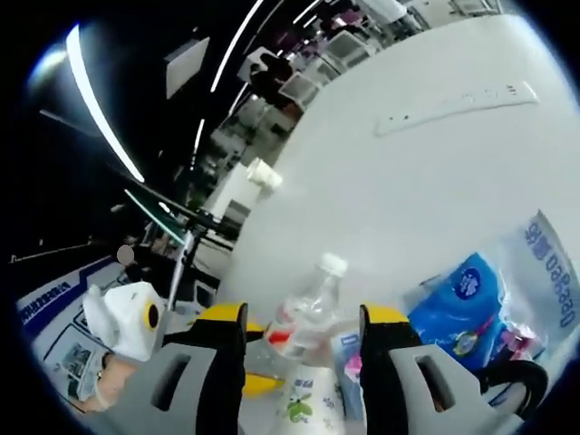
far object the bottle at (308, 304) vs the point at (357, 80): point at (357, 80)
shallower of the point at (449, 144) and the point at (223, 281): point at (449, 144)
